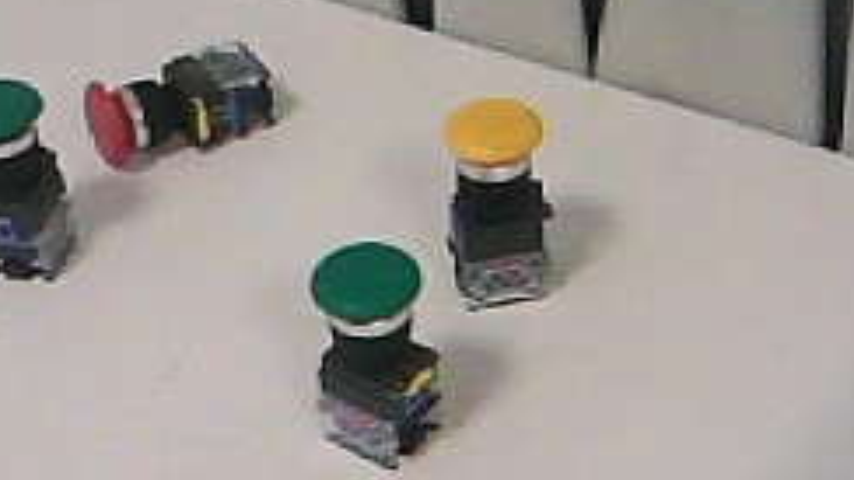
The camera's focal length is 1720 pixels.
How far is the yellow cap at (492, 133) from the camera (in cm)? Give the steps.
Actual size: about 3.8 cm
Edges: (446, 133), (544, 133)
Apparent size = 544 - 446 = 98 px
Distance = focal length * actual size / apparent size = 1720 * 3.8 / 98 = 66.7 cm
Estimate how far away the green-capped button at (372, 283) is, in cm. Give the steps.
Actual size: about 3.6 cm
Edges: (313, 283), (418, 283)
Apparent size = 418 - 313 = 105 px
Distance = focal length * actual size / apparent size = 1720 * 3.6 / 105 = 59.0 cm
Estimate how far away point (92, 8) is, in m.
0.870
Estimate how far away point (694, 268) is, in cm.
71.1
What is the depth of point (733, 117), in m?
0.793
